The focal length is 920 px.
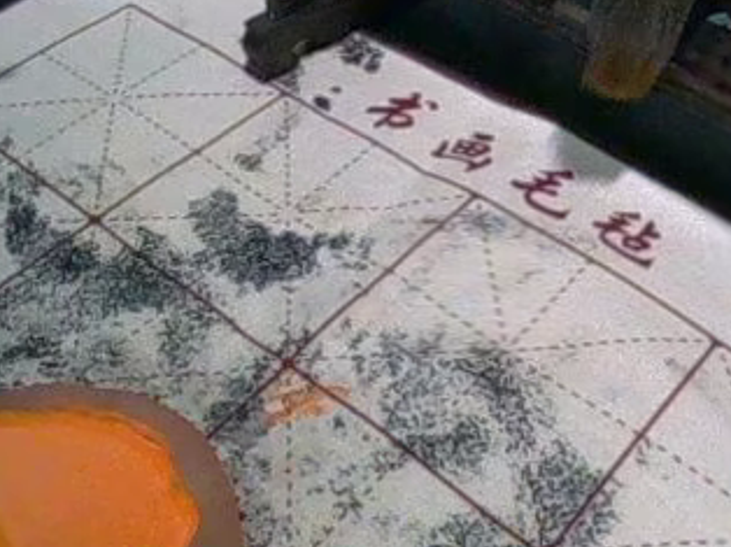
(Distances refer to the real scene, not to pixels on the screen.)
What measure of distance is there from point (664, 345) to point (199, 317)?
153mm

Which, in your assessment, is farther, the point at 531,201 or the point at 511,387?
the point at 531,201

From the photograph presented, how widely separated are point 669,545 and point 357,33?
0.257m

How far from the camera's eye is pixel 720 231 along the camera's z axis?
324 millimetres

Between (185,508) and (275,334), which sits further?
(275,334)

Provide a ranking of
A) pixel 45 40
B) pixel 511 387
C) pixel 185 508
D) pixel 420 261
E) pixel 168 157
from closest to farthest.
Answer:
pixel 185 508
pixel 511 387
pixel 420 261
pixel 168 157
pixel 45 40

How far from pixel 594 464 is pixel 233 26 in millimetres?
256

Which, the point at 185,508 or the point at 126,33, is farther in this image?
the point at 126,33

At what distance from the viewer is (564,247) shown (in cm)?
31.9

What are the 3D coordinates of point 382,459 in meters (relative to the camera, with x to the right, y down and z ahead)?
(0.005, 0.055, 0.268)

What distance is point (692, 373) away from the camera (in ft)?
0.934

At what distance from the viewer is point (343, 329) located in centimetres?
30.1

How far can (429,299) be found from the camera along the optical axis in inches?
12.11

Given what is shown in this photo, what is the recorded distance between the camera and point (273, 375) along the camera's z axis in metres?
0.290

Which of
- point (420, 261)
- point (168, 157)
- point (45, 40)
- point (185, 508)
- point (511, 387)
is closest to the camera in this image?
point (185, 508)

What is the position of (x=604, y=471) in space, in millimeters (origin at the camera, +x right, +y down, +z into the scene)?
(70, 58, 263)

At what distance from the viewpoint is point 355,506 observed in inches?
10.21

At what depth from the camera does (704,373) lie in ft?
0.934

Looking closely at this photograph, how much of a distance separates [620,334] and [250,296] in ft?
0.405

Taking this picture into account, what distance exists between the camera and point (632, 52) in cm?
27.3

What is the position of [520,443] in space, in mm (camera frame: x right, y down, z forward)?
(46, 51, 270)

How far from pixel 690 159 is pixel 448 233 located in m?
0.102

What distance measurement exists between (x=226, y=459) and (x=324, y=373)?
4.1 cm
